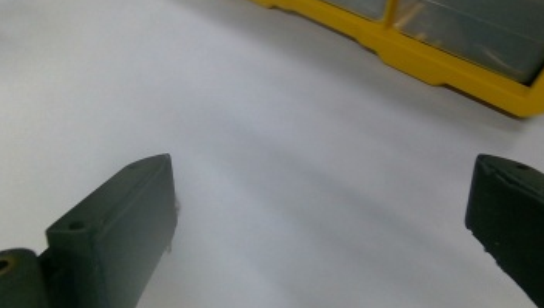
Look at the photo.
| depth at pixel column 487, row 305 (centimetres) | 16.6 |
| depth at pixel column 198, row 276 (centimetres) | 18.5 |
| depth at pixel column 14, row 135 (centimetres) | 25.6 |
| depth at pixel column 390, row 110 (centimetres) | 25.4 |
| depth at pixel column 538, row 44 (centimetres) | 21.1 |
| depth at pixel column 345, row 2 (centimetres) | 29.7 |
